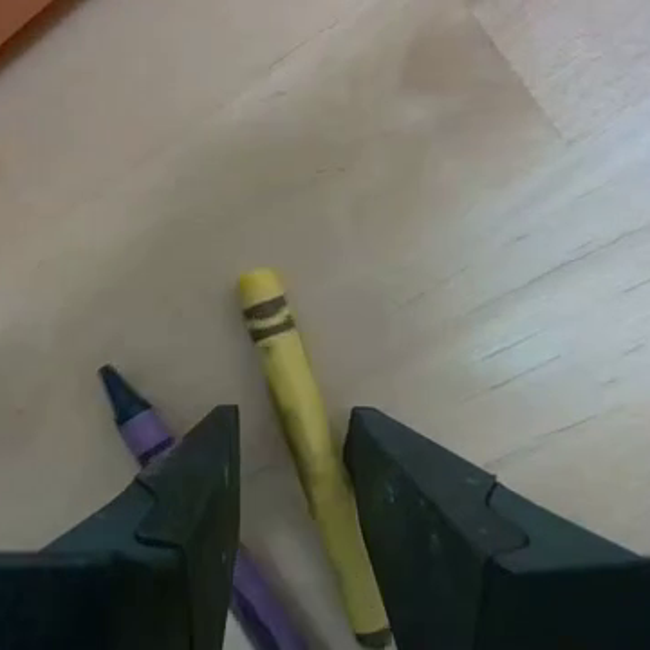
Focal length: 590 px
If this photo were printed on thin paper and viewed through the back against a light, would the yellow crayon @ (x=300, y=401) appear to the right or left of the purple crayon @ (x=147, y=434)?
left

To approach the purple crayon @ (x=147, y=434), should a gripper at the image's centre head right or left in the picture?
left

